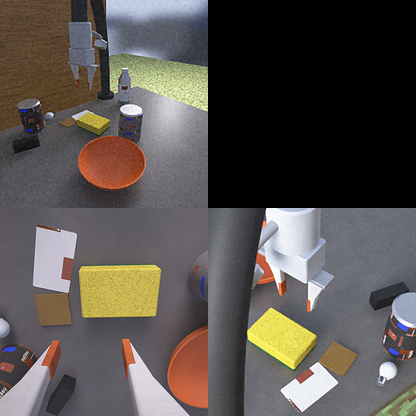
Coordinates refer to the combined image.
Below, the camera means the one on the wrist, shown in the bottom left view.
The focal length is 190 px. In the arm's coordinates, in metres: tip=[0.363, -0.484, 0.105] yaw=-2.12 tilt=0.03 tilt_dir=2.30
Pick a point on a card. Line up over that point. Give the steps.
Card: at (53, 258)
Where the gripper would land: (96, 296)
Error right in the picture: about -0.060 m
Error up in the picture: about 0.046 m
Picture right, in the arm's axes = (cos(yaw), sin(yaw)) = (cos(-2.12), sin(-2.12)) = (-0.522, -0.853)
Picture up, in the arm's axes = (-sin(yaw), cos(yaw)) = (0.853, -0.522)
Move = error right * picture right + error up * picture up = -0.060 * (-0.522, -0.853) + 0.046 * (0.853, -0.522) = (0.071, 0.027) m
New position = tip + move = (0.363, -0.484) + (0.071, 0.027) = (0.434, -0.457) m
Length of the move = sqrt(0.071^2 + 0.027^2) = 0.076 m
Lined up before moving (within 0.02 m)? 0.076 >= 0.02, so no
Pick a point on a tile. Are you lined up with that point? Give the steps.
Tile: at (53, 309)
Where the gripper would land: (96, 296)
Error right in the picture: about -0.069 m
Error up in the picture: about -0.029 m
Picture right, in the arm's axes = (cos(yaw), sin(yaw)) = (cos(-2.12), sin(-2.12)) = (-0.522, -0.853)
Picture up, in the arm's axes = (-sin(yaw), cos(yaw)) = (0.853, -0.522)
Move = error right * picture right + error up * picture up = -0.069 * (-0.522, -0.853) + (-0.029) * (0.853, -0.522) = (0.011, 0.074) m
New position = tip + move = (0.363, -0.484) + (0.011, 0.074) = (0.374, -0.410) m
Length of the move = sqrt(0.011^2 + 0.074^2) = 0.075 m
Lined up (within 0.02 m)? 0.075 >= 0.02, so no
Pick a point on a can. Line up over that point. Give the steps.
Can: at (14, 365)
Where the gripper would land: (96, 296)
Error right in the picture: about -0.123 m
Error up in the picture: about -0.099 m
Picture right, in the arm's axes = (cos(yaw), sin(yaw)) = (cos(-2.12), sin(-2.12)) = (-0.522, -0.853)
Picture up, in the arm's axes = (-sin(yaw), cos(yaw)) = (0.853, -0.522)
Move = error right * picture right + error up * picture up = -0.123 * (-0.522, -0.853) + (-0.099) * (0.853, -0.522) = (-0.020, 0.157) m
New position = tip + move = (0.363, -0.484) + (-0.020, 0.157) = (0.343, -0.327) m
Length of the move = sqrt((-0.020)^2 + 0.157^2) = 0.158 m
Lined up before moving (within 0.02 m)? 0.158 >= 0.02, so no
